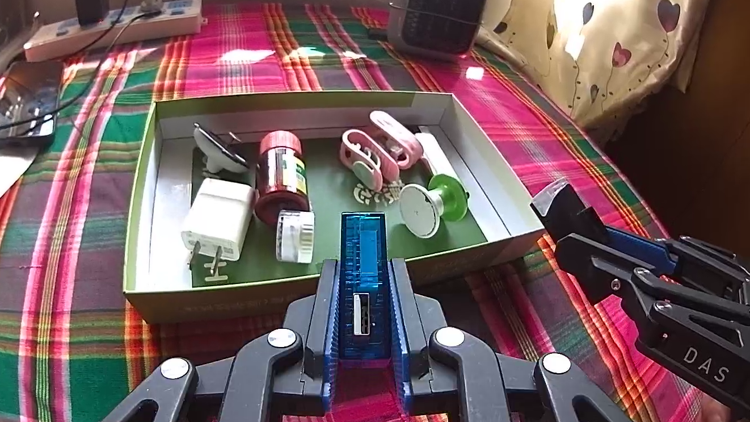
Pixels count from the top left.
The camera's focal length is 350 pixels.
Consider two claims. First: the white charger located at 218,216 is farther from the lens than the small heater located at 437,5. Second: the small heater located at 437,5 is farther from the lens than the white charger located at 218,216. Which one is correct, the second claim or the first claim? the second claim
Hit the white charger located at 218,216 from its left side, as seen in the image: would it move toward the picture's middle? yes
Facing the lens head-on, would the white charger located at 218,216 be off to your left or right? right
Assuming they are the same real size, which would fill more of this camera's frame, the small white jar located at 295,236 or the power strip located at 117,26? the small white jar
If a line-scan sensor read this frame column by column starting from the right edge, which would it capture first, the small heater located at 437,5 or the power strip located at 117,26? the small heater
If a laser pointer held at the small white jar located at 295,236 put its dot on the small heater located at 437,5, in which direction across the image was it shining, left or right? right
